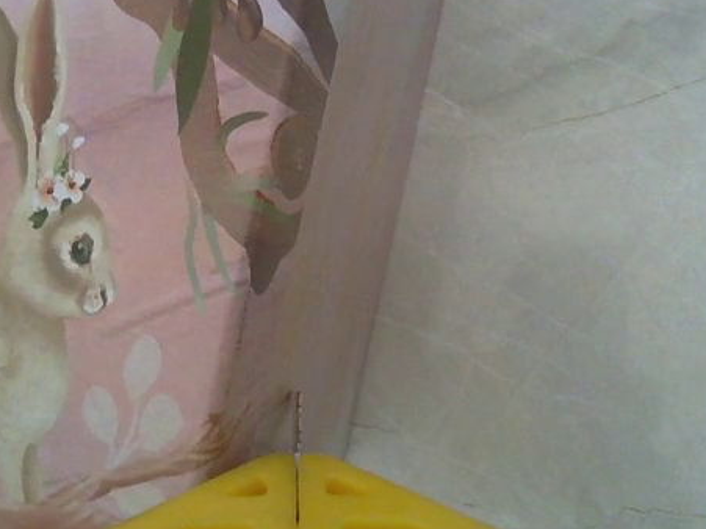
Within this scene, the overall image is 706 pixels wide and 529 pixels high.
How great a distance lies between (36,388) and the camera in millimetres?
88

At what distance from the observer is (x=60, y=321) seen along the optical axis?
8.7 cm

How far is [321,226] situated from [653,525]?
0.104 metres

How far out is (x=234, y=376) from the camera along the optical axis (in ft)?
0.272

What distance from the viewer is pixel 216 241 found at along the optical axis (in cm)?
8.2

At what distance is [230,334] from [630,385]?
0.341 ft

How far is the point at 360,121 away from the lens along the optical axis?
114 mm

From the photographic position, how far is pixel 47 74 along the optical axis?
3.53 inches

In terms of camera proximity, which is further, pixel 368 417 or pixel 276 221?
pixel 368 417

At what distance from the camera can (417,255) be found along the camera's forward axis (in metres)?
0.161

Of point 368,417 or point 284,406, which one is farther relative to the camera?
point 368,417

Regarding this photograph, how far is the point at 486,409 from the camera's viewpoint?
0.509ft

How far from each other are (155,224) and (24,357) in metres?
0.030

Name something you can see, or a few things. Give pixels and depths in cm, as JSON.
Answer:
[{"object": "key", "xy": [295, 424], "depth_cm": 11.0}]

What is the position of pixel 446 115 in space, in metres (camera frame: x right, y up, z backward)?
(0.024, 0.038, -0.161)

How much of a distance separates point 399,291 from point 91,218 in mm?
92

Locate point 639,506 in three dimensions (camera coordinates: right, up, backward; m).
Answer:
(0.064, -0.054, -0.145)

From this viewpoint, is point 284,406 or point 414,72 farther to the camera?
point 414,72
